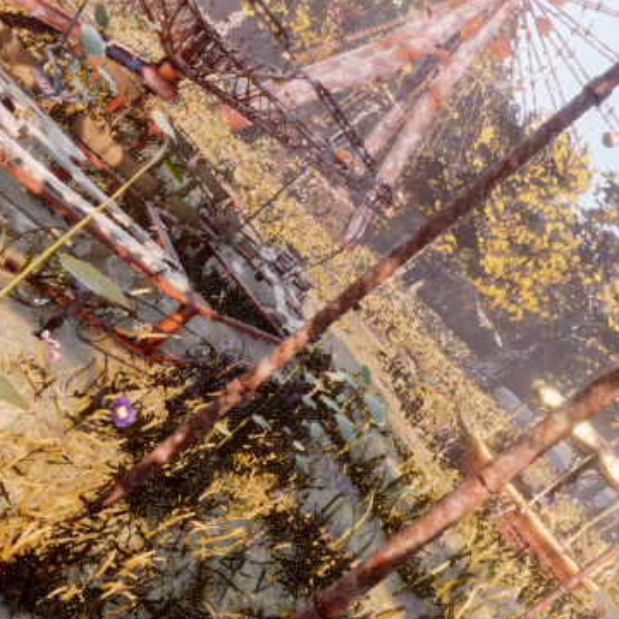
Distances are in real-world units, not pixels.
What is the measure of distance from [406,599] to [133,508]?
5.94 metres

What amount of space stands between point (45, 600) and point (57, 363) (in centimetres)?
254

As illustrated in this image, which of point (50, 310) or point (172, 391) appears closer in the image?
point (50, 310)

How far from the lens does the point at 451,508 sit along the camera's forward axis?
3.16m

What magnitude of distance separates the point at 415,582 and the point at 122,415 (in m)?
6.64

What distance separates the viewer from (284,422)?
10.7 metres

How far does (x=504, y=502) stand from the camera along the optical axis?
1985cm

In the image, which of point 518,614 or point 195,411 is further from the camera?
point 518,614

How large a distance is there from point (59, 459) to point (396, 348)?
35.8 m

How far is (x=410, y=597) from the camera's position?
31.6 feet

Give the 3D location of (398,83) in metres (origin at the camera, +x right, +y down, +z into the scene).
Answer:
(12.18, -30.14, 72.60)

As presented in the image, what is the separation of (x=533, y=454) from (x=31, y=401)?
13.9ft

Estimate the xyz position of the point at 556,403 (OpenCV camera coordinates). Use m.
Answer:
(9.93, 3.75, 20.89)

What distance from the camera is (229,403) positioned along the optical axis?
4988 mm

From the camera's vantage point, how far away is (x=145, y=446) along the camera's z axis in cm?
608

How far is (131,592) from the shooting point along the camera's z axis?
4840mm

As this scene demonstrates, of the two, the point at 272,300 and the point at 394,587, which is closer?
the point at 394,587

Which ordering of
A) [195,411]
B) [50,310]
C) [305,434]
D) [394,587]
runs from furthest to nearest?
[305,434]
[394,587]
[195,411]
[50,310]

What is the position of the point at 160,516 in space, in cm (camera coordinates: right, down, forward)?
(-141, 203, 561)

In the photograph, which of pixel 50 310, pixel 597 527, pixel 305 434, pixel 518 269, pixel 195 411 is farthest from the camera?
pixel 597 527

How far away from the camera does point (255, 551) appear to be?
6.68 metres

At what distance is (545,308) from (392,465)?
159 feet

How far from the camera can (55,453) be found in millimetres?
5068
